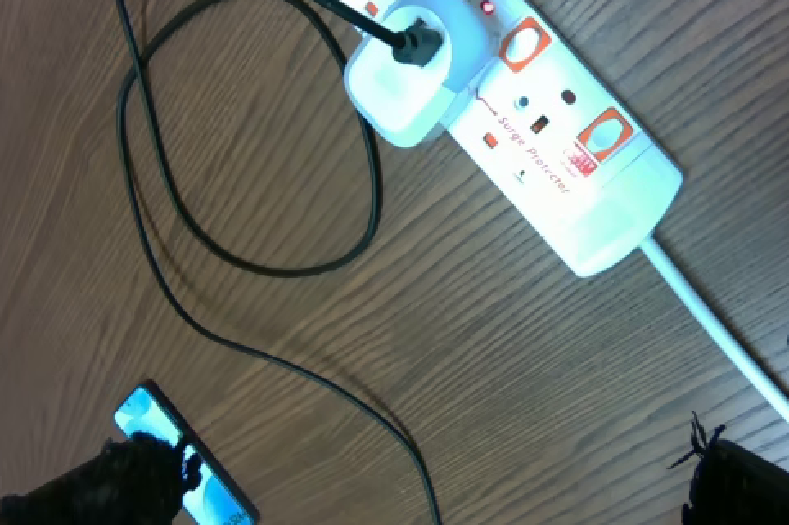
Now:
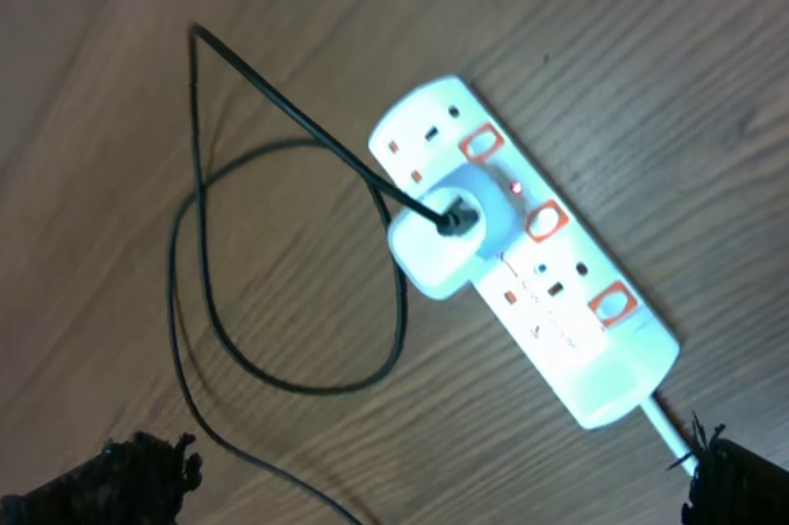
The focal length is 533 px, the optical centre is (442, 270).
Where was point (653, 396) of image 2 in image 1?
[654, 237]
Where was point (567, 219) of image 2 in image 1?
[549, 40]
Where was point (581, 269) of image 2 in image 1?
[568, 97]
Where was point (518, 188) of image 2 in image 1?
[489, 7]
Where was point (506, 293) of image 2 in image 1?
[485, 136]
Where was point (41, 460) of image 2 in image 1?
[43, 372]
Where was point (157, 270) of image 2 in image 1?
[113, 163]
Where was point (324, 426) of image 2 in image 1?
[311, 307]
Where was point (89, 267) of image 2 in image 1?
[42, 169]
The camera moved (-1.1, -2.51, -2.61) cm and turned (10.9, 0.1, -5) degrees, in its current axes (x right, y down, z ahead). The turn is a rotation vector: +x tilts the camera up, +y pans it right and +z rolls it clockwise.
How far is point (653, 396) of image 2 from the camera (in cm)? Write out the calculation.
Same point in image 1: (654, 237)
Lens distortion: small
With the camera's turn undone = (654, 237) rotated by (-10.9, -0.1, 5) degrees = (653, 358)
Shift in y = 358 - 396 = -38 px
Pixels from centre = 358 - 270 = 88 px
Depth = (focal length · move down - pixels from centre · move ahead) / shift = (533 · (-2.51) - 88 · (-2.61)) / (-38) = (-1337.83 - (-229.68)) / (-38) = -1108.15 / (-38) = 29.2 cm
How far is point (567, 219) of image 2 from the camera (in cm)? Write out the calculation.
Same point in image 1: (549, 40)
Lens distortion: small
With the camera's turn undone = (549, 40) rotated by (-10.9, -0.1, 5) degrees = (556, 162)
Shift in y = 162 - 219 = -57 px
Pixels from centre = 162 - 270 = -108 px
Depth = (focal length · move down - pixels from centre · move ahead) / shift = (533 · (-2.51) - (-108) · (-2.61)) / (-57) = (-1337.83 - 281.88) / (-57) = -1619.71 / (-57) = 28.4 cm
